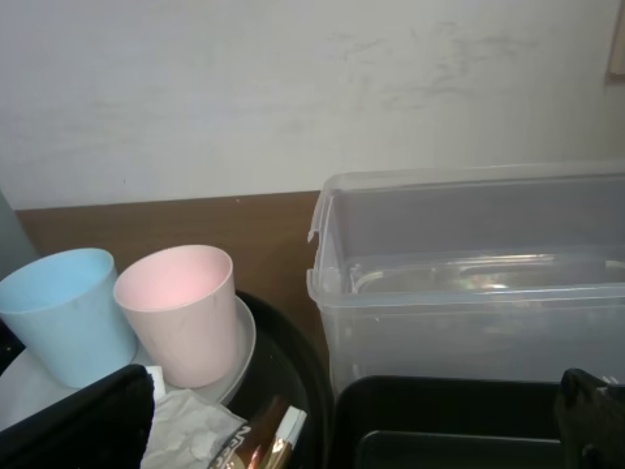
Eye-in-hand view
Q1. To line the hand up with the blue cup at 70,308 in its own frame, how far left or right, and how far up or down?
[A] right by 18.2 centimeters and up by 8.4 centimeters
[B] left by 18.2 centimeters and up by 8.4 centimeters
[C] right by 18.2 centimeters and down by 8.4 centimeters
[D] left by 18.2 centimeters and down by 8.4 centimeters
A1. [D]

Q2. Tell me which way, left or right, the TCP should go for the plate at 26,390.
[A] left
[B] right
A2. [A]

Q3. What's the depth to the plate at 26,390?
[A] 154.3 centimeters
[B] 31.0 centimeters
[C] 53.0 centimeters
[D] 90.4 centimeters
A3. [B]

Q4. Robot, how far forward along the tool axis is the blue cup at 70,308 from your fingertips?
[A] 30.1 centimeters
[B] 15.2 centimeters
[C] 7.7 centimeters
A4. [B]

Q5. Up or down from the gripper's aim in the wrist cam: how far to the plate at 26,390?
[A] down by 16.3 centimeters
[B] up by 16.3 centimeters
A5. [A]

